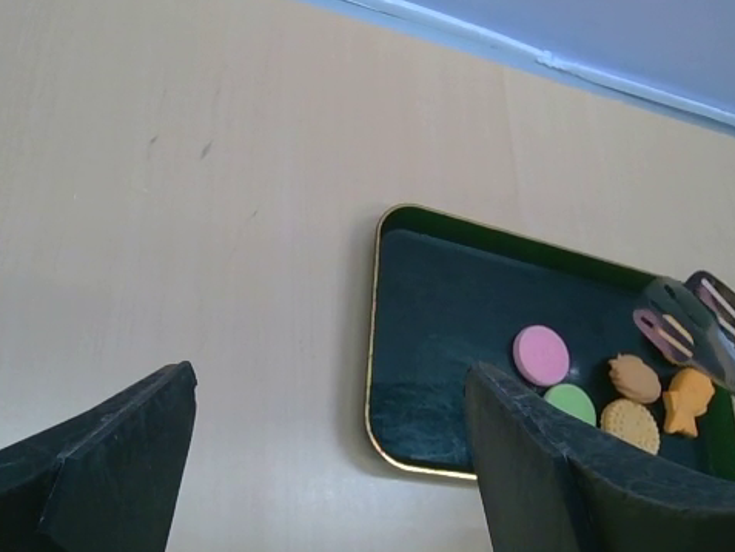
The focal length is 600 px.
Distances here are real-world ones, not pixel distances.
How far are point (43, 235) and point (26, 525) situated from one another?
0.307m

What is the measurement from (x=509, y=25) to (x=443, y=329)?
31.4 cm

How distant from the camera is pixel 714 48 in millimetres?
595

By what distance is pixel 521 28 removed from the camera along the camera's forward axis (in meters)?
0.569

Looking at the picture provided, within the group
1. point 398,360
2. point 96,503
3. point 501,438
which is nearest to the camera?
point 96,503

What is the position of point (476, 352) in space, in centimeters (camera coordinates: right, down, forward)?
(7.6, 5.3, 41.9)

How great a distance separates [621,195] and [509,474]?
19.27 inches

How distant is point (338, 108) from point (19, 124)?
21.4 cm

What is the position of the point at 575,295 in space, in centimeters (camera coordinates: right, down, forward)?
(16.3, 1.6, 47.5)

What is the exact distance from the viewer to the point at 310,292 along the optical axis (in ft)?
1.275

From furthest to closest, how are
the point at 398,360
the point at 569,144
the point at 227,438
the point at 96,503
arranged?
the point at 569,144
the point at 398,360
the point at 227,438
the point at 96,503

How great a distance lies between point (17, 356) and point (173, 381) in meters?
0.227

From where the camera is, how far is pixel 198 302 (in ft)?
1.172

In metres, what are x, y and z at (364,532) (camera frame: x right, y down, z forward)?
(-0.002, 0.149, 0.342)

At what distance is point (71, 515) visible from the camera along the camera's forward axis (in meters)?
0.083

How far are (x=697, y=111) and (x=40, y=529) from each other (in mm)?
728

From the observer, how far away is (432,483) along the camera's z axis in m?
0.371

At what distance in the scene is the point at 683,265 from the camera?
540 millimetres

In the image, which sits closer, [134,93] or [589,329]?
[134,93]

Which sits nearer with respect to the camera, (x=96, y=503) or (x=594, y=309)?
(x=96, y=503)

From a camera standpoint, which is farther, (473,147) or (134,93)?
(473,147)

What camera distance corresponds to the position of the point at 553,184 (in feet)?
1.691

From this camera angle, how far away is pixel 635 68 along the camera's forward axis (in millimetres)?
617
